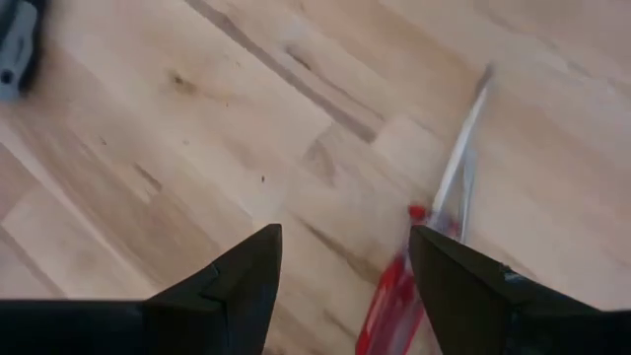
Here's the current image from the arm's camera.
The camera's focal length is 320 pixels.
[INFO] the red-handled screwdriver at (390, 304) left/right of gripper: Right.
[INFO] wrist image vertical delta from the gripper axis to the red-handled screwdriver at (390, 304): Down by 89 mm.
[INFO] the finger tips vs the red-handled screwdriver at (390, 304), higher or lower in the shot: Higher.
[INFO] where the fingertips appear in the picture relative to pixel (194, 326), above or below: Above.
